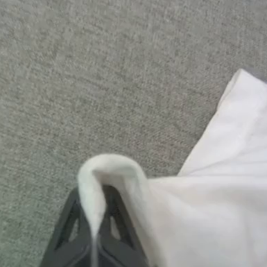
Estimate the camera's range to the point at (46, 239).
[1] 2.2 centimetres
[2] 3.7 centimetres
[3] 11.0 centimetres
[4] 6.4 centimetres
[3] 11.0 centimetres
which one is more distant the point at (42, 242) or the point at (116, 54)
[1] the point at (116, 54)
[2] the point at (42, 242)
[1] the point at (116, 54)
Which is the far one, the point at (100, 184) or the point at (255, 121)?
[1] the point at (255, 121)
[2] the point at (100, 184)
[1] the point at (255, 121)
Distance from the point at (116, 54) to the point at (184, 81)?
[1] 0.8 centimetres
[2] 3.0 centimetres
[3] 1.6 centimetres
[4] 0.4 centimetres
[2] 3.0 centimetres
